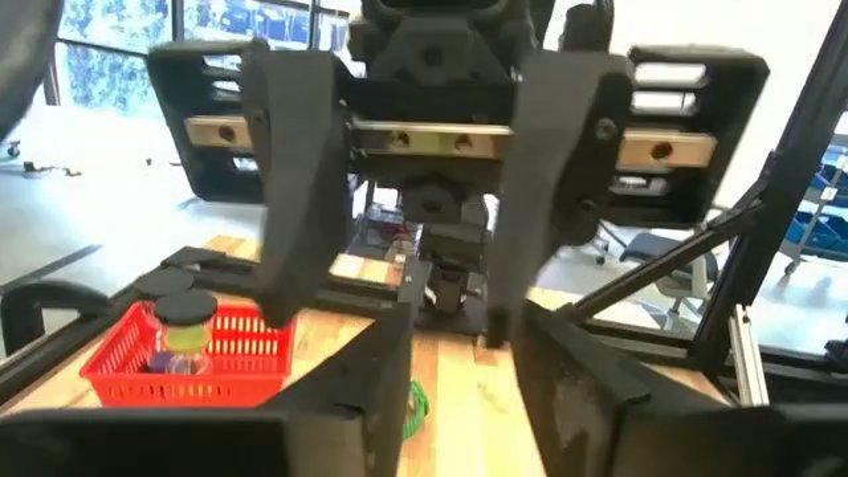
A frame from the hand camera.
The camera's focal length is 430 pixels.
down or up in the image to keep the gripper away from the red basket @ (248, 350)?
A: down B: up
B
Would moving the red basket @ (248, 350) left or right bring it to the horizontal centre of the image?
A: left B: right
B
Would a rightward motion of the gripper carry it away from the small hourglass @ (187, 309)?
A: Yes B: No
A
